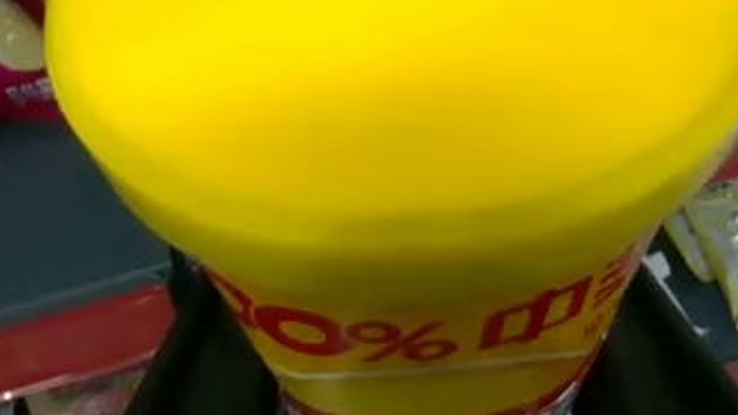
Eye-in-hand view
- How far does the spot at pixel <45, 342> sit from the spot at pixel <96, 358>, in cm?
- I'd say 2.8 centimeters.
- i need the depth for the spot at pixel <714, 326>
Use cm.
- I'd estimate 82.2 centimeters.
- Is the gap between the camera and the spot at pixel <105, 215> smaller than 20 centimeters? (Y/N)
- N
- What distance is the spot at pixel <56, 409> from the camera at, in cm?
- Roughly 76.2 centimeters from the viewpoint.
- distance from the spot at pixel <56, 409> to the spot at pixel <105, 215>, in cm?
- Approximately 43.6 centimeters.
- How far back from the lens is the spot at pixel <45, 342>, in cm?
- Close to 37.7 centimeters.
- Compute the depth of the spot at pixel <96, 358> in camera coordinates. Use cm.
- It's roughly 38.8 centimeters from the lens.
